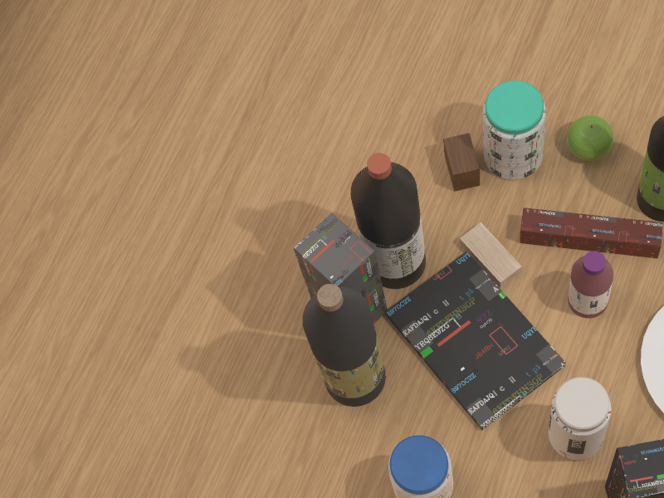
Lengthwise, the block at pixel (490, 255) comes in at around 0.1 m.
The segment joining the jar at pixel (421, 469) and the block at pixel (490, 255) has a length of 0.4 m.
